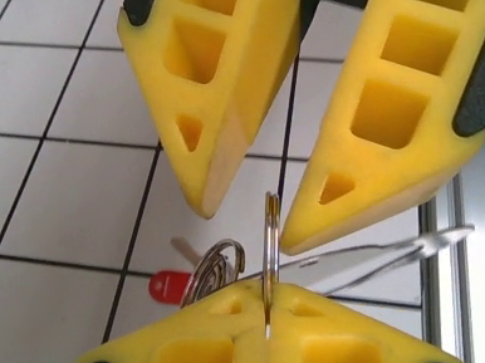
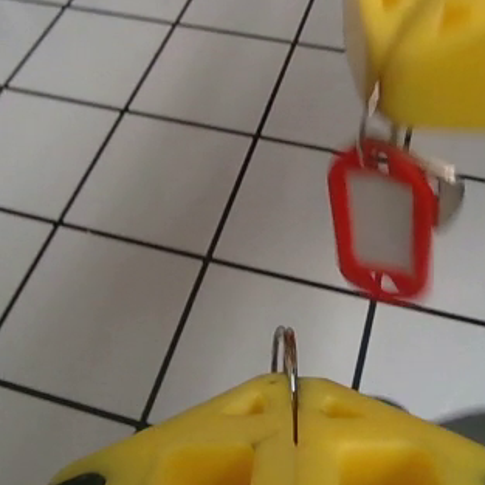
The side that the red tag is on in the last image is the right.
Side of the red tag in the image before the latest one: left.
